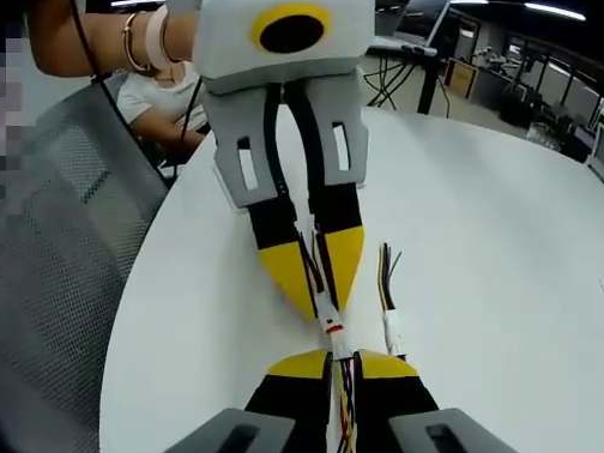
Operator: Which of the surface at column 355, row 223 and the surface at column 469, row 312 is at the greater distance from the camera?
Robot: The surface at column 469, row 312.
Operator: What's the z-distance of the surface at column 258, row 145 from the camera? I need it in mm.
Robot: Approximately 118 mm.
Operator: What distance is the surface at column 333, row 342 from the camera at? I need it in mm.
Robot: 125 mm, roughly.
Operator: Please report the distance between the lens and the surface at column 533, row 337. I need it in mm.
Robot: Close to 131 mm.
Operator: What's the camera depth reading for the surface at column 445, row 107? I need it in mm.
Robot: Close to 2666 mm.
